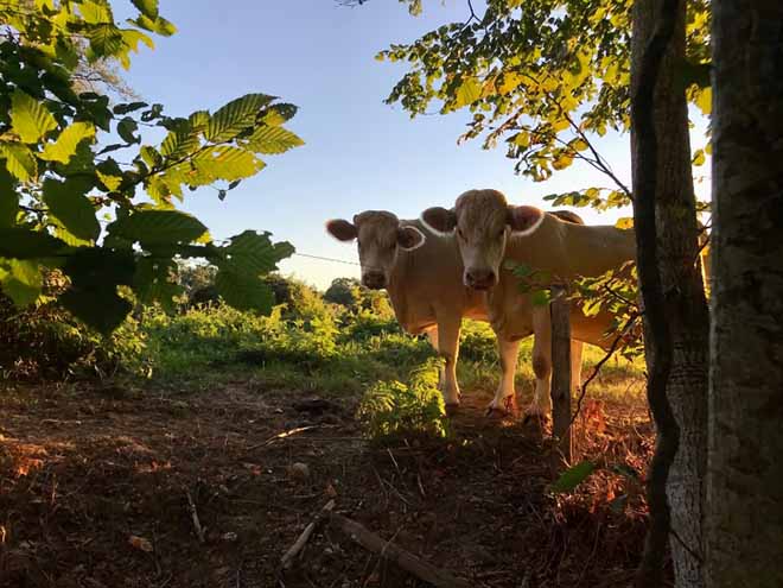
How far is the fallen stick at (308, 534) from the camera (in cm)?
272.1
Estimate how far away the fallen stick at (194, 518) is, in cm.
286.6
